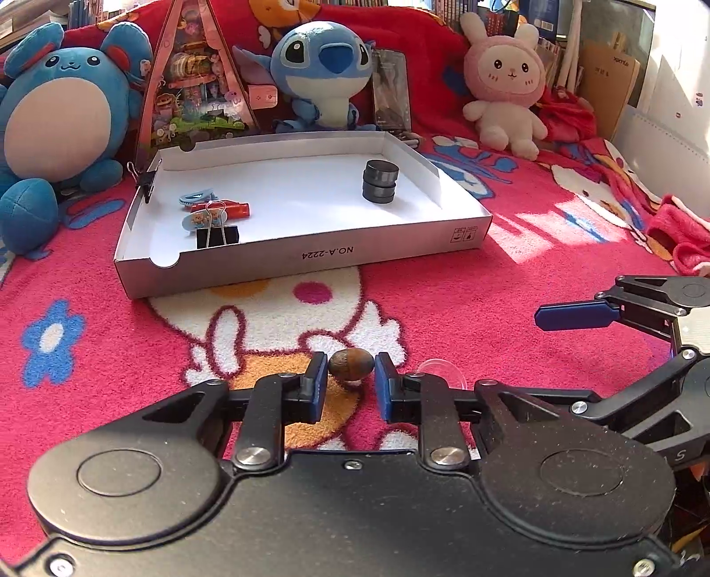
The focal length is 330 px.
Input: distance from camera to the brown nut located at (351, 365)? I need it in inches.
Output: 5.8 inches
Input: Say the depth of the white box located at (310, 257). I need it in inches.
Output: 8.8 inches
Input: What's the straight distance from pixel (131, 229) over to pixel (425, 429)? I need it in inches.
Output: 9.7 inches
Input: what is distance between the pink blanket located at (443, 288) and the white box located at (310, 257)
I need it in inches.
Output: 4.0 inches
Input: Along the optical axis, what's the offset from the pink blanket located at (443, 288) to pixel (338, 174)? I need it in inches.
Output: 4.8 inches
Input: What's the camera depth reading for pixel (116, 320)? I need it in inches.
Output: 7.1 inches
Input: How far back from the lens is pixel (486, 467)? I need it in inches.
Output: 2.1 inches
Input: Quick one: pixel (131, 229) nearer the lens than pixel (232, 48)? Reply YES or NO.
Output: YES
